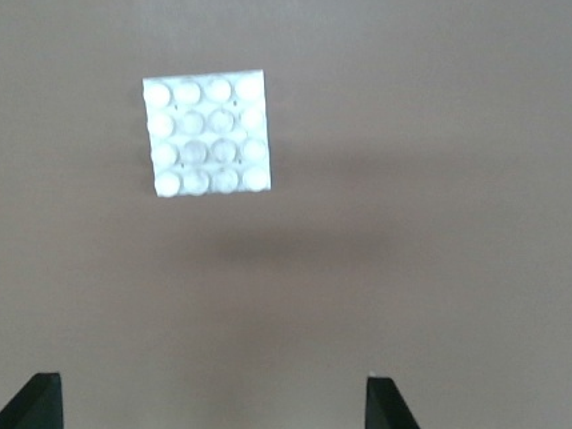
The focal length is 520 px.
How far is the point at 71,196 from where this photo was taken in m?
0.569

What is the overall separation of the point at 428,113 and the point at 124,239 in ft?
1.198

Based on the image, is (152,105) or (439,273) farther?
(439,273)

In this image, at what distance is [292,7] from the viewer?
521 millimetres

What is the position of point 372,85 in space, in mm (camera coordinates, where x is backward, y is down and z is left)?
(-546, -136, -91)

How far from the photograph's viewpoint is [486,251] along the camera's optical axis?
1.980 feet

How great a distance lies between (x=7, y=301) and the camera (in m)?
0.603

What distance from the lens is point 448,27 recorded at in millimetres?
532

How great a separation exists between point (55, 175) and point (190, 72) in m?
0.191

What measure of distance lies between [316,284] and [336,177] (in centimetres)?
12.9

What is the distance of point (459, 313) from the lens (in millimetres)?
626

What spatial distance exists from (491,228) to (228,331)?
1.070 feet

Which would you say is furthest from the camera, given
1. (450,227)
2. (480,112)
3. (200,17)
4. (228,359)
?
(228,359)

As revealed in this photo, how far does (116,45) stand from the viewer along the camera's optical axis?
0.525 m

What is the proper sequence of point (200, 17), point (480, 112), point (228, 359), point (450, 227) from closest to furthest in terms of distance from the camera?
point (200, 17), point (480, 112), point (450, 227), point (228, 359)

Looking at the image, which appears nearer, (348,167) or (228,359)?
(348,167)

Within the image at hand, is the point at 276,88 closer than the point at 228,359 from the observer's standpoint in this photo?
Yes

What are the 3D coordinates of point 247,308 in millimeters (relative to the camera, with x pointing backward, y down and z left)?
(-615, 111, 46)

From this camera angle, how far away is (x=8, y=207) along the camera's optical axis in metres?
0.570

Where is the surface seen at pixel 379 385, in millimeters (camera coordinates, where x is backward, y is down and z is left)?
(-152, 49, -27)

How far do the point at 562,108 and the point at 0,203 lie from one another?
626 millimetres

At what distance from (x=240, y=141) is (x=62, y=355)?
1.143ft

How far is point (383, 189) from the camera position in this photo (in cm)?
57.9
